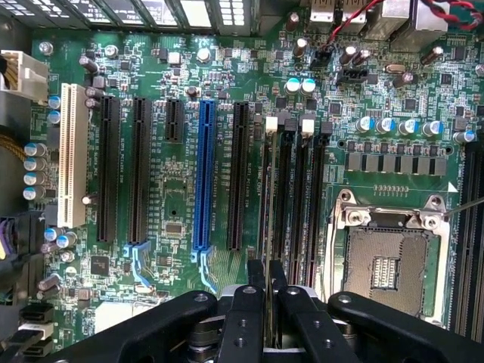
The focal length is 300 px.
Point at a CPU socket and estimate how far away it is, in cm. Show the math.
Position in the image: (386, 265)
Endpoints: (324, 250), (447, 260)
Size in pixels = √((447 − 324)² + (260 − 250)²) = 123 px
True size ≈ 7.7 cm
Depth = focal length × true size / size in pixels = 300 × 7.7 / 123 = 18.8 cm
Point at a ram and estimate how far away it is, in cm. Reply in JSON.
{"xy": [266, 227], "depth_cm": 18.6}
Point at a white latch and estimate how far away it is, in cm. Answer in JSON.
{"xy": [271, 125], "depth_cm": 16.8}
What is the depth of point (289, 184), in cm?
18.4
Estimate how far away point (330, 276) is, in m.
0.19
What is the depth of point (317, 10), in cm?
16.6
